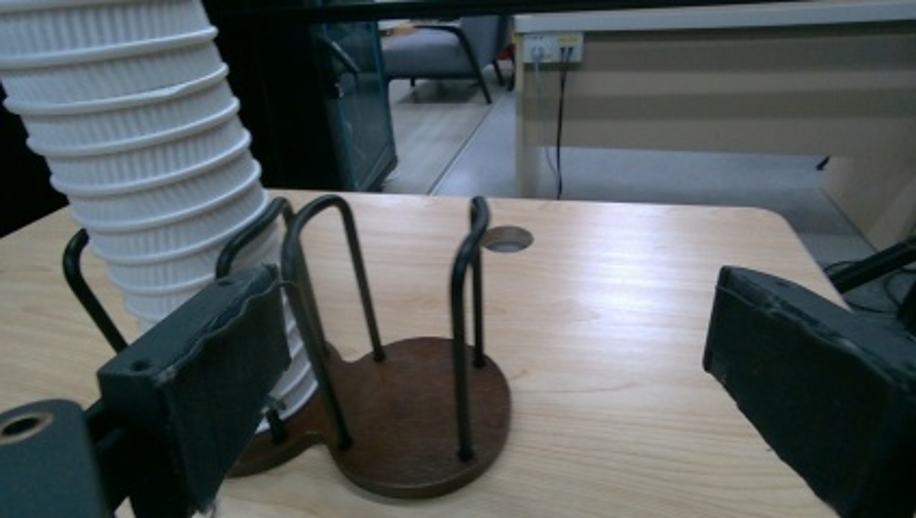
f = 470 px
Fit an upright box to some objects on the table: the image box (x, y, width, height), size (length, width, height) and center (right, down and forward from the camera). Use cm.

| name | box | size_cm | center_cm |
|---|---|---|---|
| brown wooden cup holder | [216, 194, 294, 305] | [17.7, 11.3, 12.2] | [-2.4, 3.5, 24.9] |

